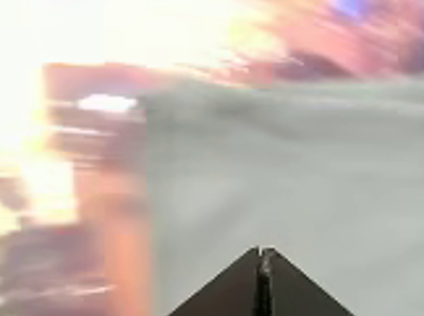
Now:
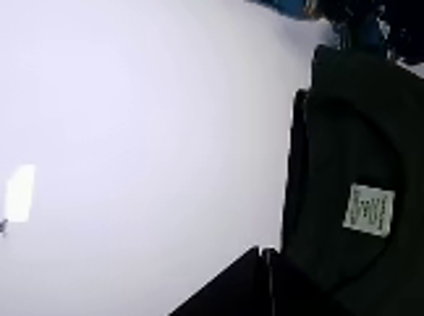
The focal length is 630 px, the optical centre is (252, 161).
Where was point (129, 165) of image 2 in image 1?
out of view
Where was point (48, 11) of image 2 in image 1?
out of view
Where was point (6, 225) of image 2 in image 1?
out of view
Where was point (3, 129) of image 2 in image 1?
out of view
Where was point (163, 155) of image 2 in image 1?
out of view
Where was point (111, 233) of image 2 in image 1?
out of view
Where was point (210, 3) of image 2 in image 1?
out of view
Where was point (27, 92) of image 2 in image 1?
out of view
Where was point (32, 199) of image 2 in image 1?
out of view
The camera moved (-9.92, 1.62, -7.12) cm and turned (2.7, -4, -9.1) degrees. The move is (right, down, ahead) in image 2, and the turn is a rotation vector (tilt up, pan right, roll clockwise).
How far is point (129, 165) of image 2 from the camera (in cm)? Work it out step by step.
Match in image 1: out of view, so can't triangulate
Depth by eye ≈ 39.7 cm
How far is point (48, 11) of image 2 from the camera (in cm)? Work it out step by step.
Match in image 1: out of view, so can't triangulate
Depth by eye ≈ 36.1 cm
